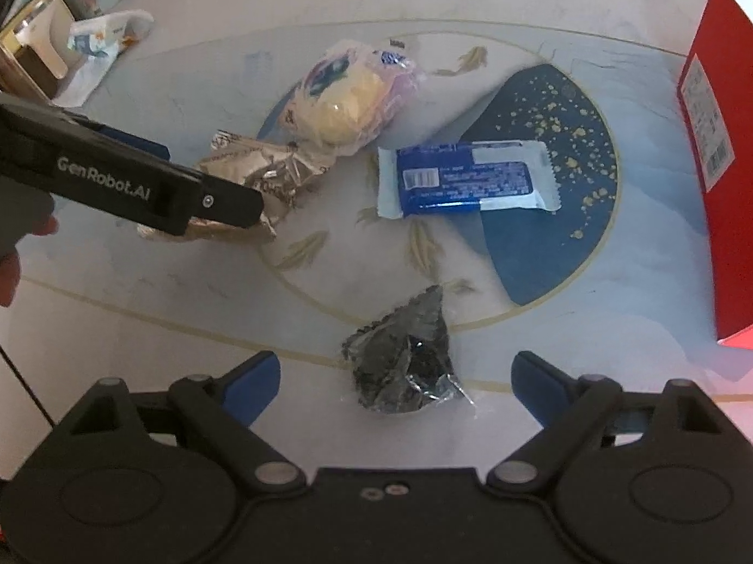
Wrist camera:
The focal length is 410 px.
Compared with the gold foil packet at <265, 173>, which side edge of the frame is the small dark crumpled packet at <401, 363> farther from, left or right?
left
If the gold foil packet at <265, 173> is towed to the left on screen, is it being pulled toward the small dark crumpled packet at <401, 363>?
no
